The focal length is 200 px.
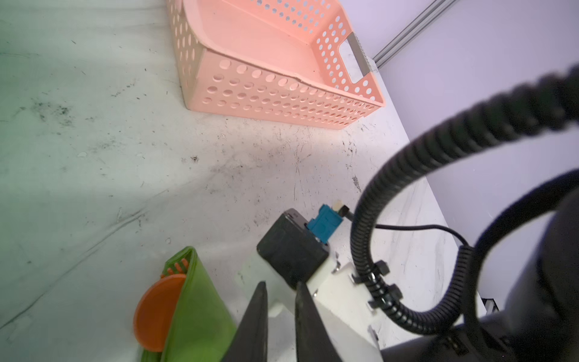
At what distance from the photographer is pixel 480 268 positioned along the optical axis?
0.276 feet

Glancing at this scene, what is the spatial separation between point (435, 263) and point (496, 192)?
0.934 feet

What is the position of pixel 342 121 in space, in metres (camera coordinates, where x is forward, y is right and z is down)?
(0.334, 0.095, -0.088)

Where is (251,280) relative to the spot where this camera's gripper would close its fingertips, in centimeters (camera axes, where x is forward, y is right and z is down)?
(1.2, -1.6, -0.2)

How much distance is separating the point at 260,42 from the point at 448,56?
564 mm

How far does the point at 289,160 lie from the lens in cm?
27.0

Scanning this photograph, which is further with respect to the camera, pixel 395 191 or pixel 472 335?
pixel 472 335

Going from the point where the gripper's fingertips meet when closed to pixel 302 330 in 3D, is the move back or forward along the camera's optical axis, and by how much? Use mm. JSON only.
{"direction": "back", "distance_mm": 26}

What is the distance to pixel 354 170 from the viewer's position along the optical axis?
0.355 m

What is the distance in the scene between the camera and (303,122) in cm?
29.9

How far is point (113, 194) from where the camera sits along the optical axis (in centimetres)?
14.9

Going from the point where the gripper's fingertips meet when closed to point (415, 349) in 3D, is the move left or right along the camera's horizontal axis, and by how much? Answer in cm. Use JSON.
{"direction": "right", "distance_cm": 7.0}

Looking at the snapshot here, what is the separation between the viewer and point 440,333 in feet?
0.355

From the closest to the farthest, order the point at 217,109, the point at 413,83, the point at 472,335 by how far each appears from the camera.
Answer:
the point at 472,335, the point at 217,109, the point at 413,83

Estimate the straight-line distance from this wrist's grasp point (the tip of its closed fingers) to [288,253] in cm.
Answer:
1.8

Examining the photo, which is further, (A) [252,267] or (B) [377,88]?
(B) [377,88]

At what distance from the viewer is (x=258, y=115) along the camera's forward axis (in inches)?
9.83

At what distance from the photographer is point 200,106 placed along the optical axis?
0.672 ft

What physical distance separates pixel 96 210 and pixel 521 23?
820 mm

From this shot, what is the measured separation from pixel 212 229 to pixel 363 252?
0.431ft

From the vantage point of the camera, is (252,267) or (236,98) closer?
(252,267)

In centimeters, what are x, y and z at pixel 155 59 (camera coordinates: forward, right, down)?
(20.7, -13.1, -11.4)

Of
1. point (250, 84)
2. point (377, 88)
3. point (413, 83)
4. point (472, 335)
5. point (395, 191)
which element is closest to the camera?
point (395, 191)

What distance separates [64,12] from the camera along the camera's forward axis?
174 mm

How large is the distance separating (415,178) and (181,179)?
17.7cm

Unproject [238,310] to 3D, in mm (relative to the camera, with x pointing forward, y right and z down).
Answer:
(171, -38, 103)

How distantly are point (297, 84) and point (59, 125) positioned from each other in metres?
0.194
